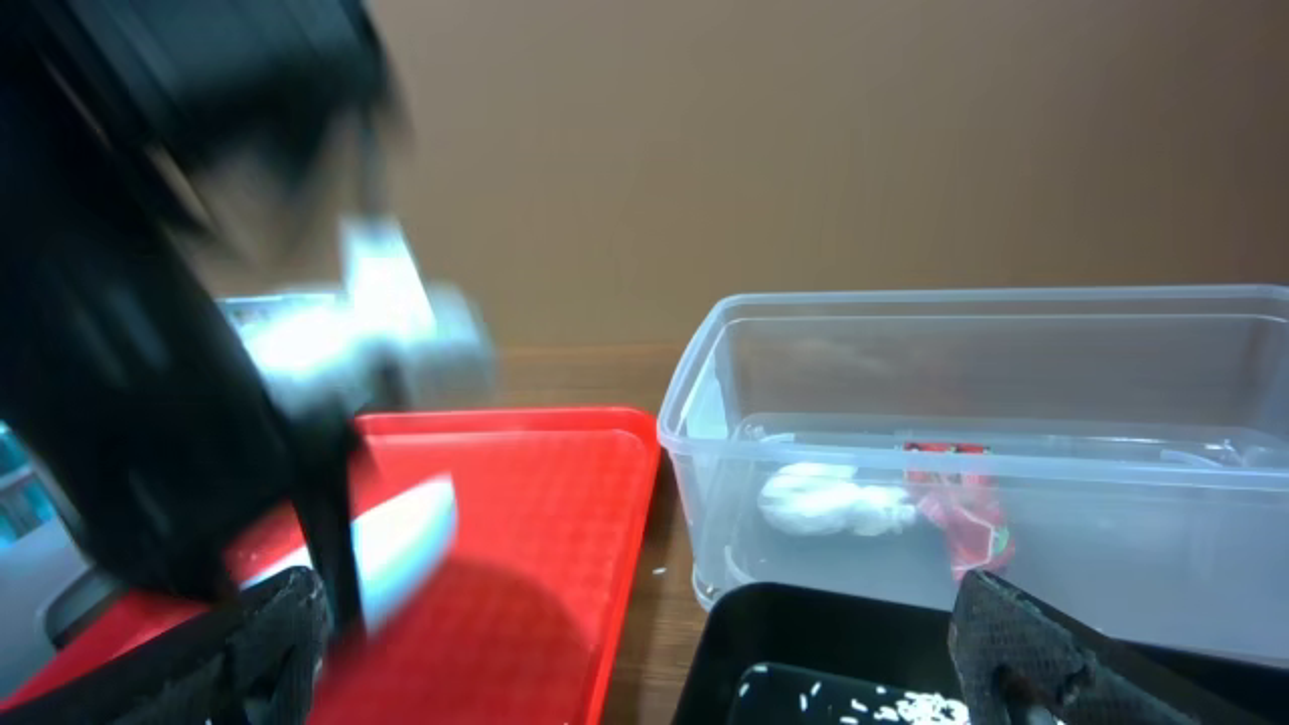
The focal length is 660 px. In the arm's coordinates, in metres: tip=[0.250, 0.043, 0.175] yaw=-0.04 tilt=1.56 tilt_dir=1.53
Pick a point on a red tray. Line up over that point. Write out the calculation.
Red tray: pixel (498, 643)
Going straight down, the gripper lands: below the picture
Offset right in the picture ~ -0.095 m
Offset up in the picture ~ 0.163 m
Picture right, in the arm's axes = (cos(yaw), sin(yaw)) = (cos(-0.04), sin(-0.04)) = (0.999, -0.040)
Picture up, in the arm's axes = (-sin(yaw), cos(yaw)) = (0.040, 0.999)
Move = offset right * picture right + offset up * picture up = -0.095 * (0.999, -0.040) + 0.163 * (0.040, 0.999) = (-0.088, 0.167) m
New position = tip + move = (0.250, 0.043) + (-0.088, 0.167) = (0.162, 0.210) m
Length of the move = sqrt((-0.088)**2 + 0.167**2) = 0.189 m
Lined up to begin with (within 0.02 m)? 0.189 >= 0.02, so no
